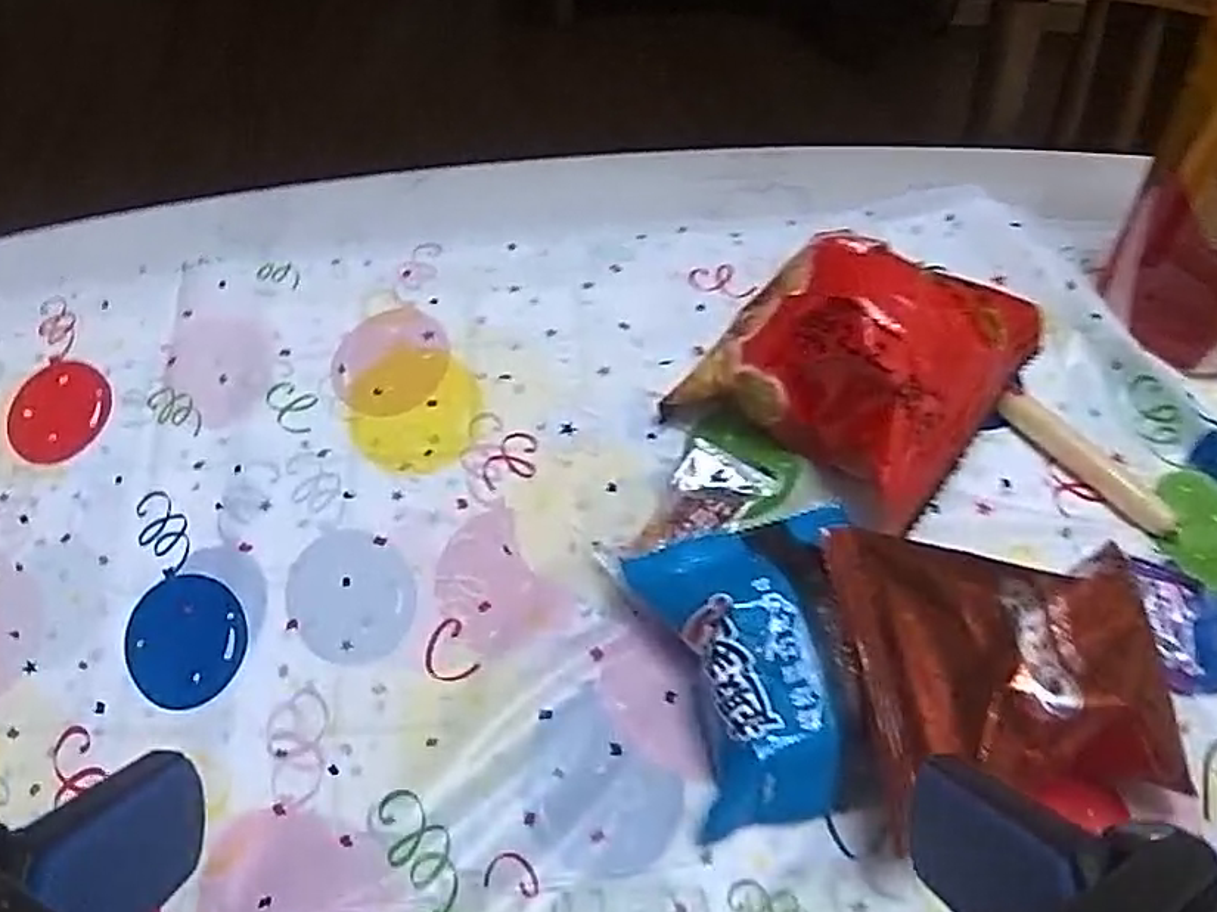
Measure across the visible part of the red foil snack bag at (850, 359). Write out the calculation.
Actual size ≈ 8.0 cm
Opposite edges: (747, 305), (978, 427)
Apparent size = √((978 - 747)² + (427 - 305)²) = 261 px
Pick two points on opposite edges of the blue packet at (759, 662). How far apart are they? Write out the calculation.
Actual size ≈ 8.0 cm
Opposite edges: (729, 531), (797, 820)
Apparent size = √((797 - 729)² + (820 - 531)²) = 297 px
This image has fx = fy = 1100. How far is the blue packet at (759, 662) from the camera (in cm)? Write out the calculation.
Depth = focal length × actual size / apparent size = 1100 × 8.0 / 297 = 29.6 cm
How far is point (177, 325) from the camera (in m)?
0.378
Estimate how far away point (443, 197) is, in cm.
42.2
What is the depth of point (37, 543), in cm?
32.3
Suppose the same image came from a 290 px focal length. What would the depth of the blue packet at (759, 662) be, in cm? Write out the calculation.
Depth = focal length × actual size / apparent size = 290 × 8.0 / 297 = 7.8 cm
